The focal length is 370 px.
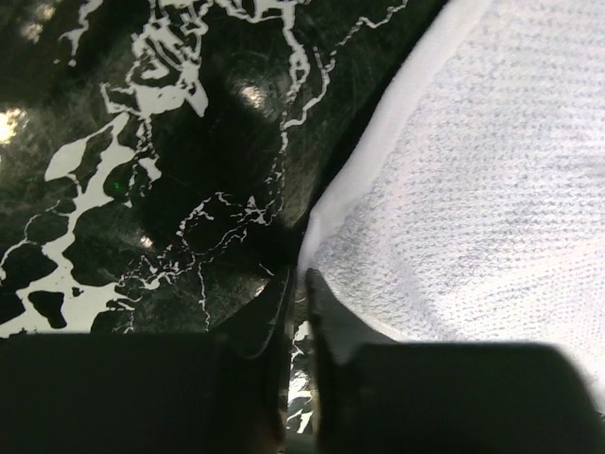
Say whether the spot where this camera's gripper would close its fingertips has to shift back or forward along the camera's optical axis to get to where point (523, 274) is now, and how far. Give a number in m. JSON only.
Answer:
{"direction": "forward", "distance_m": 0.052}

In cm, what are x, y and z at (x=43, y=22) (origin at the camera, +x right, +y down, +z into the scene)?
(-6.5, -5.2, 9.1)

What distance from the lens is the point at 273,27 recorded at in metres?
0.107

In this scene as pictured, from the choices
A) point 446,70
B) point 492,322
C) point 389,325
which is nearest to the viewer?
point 446,70

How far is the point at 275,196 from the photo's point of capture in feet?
0.438

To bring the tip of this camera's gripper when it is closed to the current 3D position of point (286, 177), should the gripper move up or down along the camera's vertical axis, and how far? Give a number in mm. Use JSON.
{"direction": "up", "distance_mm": 38}

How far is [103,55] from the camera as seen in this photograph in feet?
0.320

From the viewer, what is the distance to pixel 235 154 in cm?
12.2

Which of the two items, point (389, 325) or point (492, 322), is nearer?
point (389, 325)

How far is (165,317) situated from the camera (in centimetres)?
14.3

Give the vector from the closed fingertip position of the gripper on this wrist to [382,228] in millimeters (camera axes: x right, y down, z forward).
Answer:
(34, -20, 3)

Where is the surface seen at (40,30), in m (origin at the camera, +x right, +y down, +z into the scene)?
(-0.066, -0.050, 0.091)

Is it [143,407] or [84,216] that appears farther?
[84,216]

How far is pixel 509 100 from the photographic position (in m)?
0.145

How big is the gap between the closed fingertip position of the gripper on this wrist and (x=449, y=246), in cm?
7.4

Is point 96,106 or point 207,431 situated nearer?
point 207,431

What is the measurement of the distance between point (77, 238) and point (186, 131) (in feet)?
0.164

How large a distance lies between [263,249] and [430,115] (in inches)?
3.18

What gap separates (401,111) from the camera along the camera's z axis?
0.133 metres

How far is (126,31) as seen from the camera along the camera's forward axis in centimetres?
9.7

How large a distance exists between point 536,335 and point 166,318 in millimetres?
225

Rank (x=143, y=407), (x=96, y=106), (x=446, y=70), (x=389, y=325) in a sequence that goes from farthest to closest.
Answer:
(x=389, y=325)
(x=446, y=70)
(x=96, y=106)
(x=143, y=407)

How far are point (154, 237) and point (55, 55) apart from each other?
0.059 m

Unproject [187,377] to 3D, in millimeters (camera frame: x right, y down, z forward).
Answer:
(-14, 17, 43)

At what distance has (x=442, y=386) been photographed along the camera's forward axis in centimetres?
3.1

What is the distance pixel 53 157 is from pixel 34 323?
6.2cm

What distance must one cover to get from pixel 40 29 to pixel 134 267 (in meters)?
0.074
